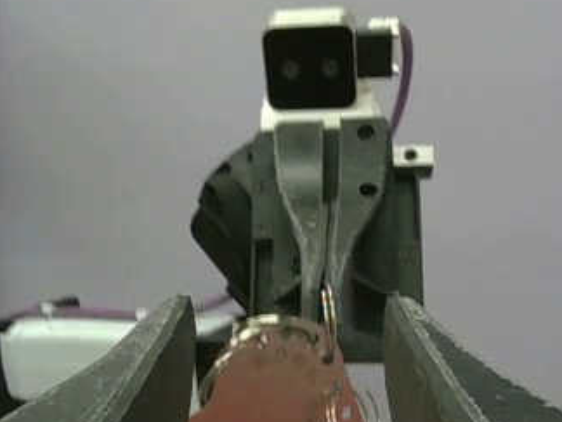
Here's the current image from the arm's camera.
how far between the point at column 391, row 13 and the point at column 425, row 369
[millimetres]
about 680 millimetres
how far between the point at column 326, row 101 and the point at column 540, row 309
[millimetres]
about 573 millimetres
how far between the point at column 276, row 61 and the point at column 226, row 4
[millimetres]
about 421 millimetres
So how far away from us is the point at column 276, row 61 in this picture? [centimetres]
about 33.4 centimetres
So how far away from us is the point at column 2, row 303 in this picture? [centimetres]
about 78.1 centimetres
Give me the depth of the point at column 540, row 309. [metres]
about 0.822 metres
